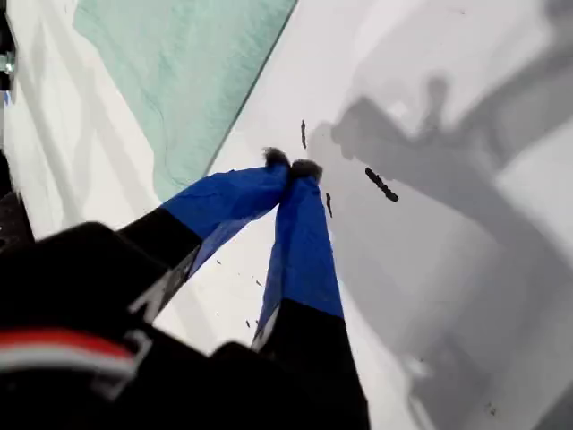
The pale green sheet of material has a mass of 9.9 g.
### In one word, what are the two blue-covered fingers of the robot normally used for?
Gripping

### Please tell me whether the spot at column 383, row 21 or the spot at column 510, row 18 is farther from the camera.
the spot at column 383, row 21

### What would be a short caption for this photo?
Robot gripper over a marked white surface

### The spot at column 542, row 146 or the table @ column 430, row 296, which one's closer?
the spot at column 542, row 146

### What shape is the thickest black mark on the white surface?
It is a short, narrow bar.

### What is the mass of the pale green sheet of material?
The pale green sheet of material has a mass of 9.9 g.

